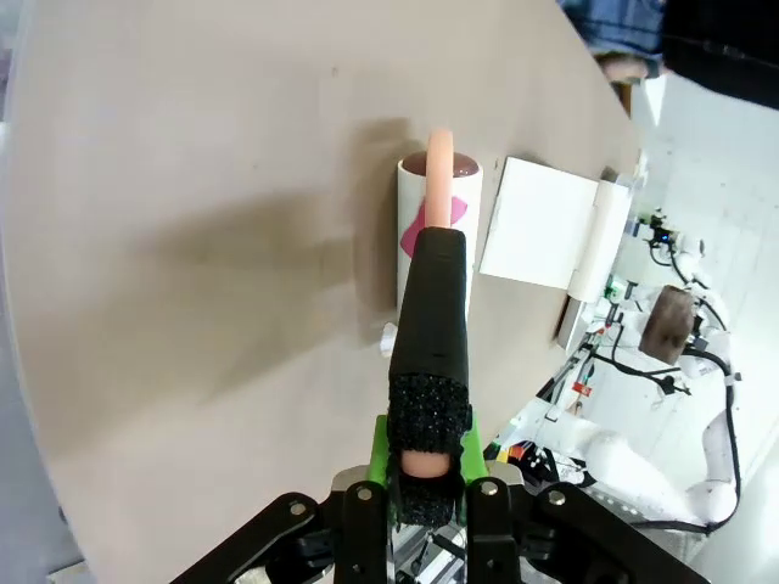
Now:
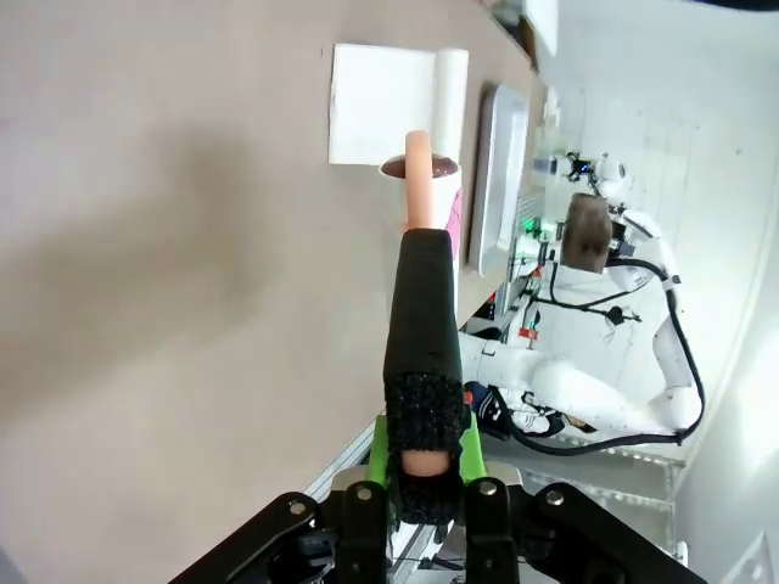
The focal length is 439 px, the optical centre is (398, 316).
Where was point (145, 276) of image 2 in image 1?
[317, 391]
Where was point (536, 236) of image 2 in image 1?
[607, 296]
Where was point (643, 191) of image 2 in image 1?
[714, 262]
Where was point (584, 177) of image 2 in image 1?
[664, 245]
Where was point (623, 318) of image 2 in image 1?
[674, 388]
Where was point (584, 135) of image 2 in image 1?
[666, 198]
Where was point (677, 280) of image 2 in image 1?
[738, 377]
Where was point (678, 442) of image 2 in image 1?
[707, 533]
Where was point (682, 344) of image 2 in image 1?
[731, 442]
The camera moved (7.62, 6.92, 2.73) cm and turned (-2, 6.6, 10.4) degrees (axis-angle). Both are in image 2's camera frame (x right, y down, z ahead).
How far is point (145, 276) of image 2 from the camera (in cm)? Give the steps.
In image 1: (317, 391)
Lens distortion: too large to triangulate
Estimated depth ≈ 22.4 cm
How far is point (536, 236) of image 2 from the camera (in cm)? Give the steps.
In image 1: (607, 296)
Lens distortion: too large to triangulate
Estimated depth ≈ 228.2 cm
